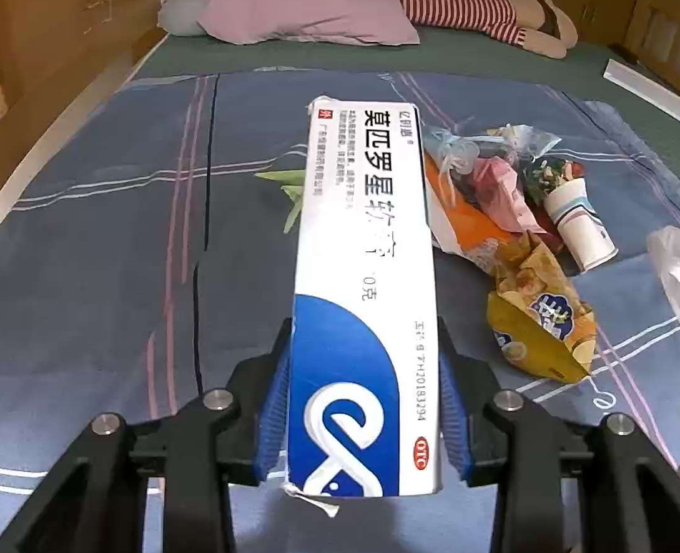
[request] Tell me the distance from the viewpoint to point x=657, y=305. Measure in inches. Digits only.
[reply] 12.1
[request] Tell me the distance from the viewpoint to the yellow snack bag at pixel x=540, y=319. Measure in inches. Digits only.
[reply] 9.9
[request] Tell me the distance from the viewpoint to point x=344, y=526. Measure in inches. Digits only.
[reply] 7.6
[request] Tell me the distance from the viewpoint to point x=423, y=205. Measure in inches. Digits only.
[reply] 4.6
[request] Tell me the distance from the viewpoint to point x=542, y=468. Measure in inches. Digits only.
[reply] 2.3
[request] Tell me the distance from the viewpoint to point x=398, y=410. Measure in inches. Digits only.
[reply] 3.8
